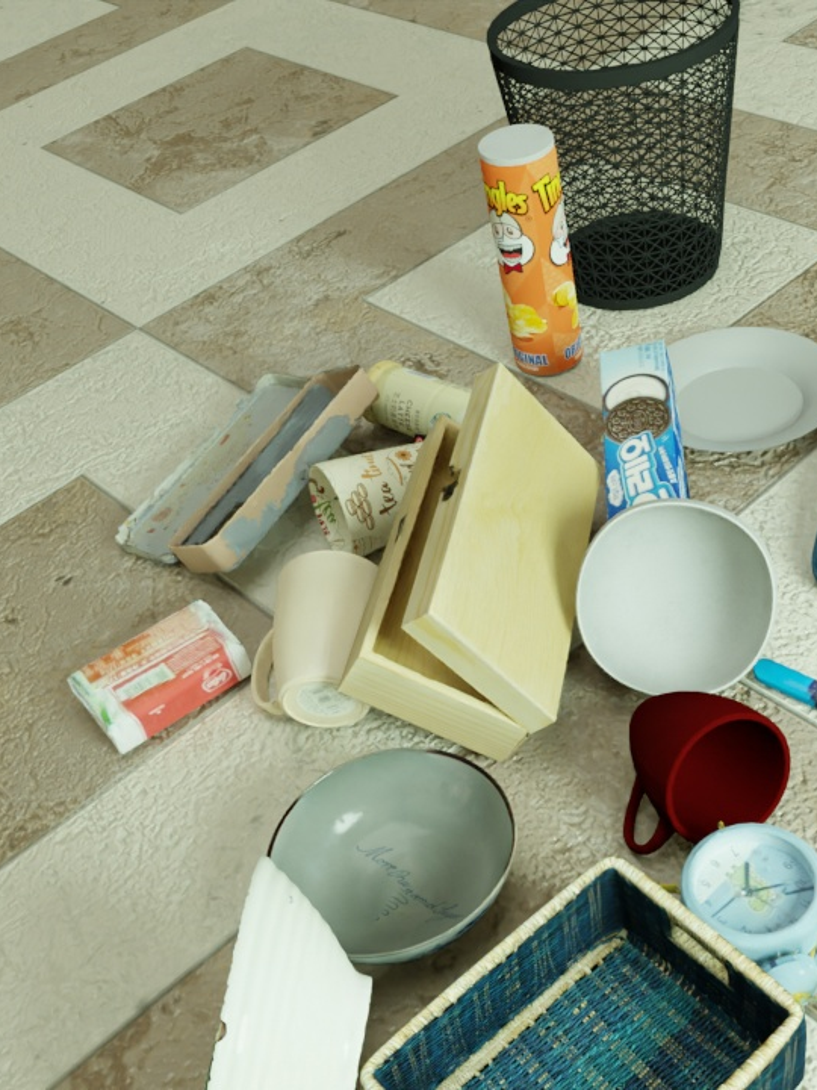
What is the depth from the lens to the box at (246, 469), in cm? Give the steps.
Opposite edges: (351, 366), (159, 563)
Actual size across the line of sight ~ 22.7 cm
Size in the image = sqrt((351 - 159)**2 + (563 - 366)**2) = 275 px
Focal length ~ 1390 px
Distance = focal length * actual size / size in the image = 1390 * 22.7 / 275 = 114.7 cm
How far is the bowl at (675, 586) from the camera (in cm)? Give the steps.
Opposite edges: (575, 597), (775, 597)
Actual size across the line of sight ~ 13.4 cm
Size in the image = 775 - 575 = 200 px
Distance = focal length * actual size / size in the image = 1390 * 13.4 / 200 = 93.1 cm
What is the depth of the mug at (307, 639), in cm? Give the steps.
Opposite edges: (319, 550), (308, 726)
Actual size across the line of sight ~ 12.4 cm
Size in the image = sqrt((319 - 308)**2 + (726 - 550)**2) = 176 px
Distance = focal length * actual size / size in the image = 1390 * 12.4 / 176 = 97.9 cm
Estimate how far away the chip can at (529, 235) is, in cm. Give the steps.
Opposite edges: (513, 123), (552, 375)
Actual size across the line of sight ~ 21.8 cm
Size in the image = sqrt((552 - 513)**2 + (375 - 123)**2) = 255 px
Distance = focal length * actual size / size in the image = 1390 * 21.8 / 255 = 118.8 cm
